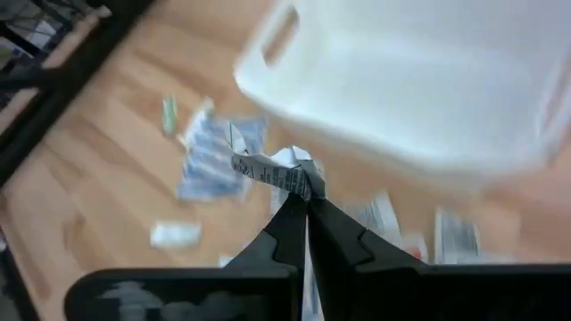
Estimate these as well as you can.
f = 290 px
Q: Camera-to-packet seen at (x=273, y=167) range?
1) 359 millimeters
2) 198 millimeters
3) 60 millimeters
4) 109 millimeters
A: 4
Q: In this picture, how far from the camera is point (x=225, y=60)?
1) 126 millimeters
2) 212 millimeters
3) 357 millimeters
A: 3
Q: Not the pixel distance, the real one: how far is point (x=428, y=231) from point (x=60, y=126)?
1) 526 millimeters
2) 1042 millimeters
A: 1
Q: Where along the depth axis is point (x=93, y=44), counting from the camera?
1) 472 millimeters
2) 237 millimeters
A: 1
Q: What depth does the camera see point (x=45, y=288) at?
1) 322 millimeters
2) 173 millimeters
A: 1
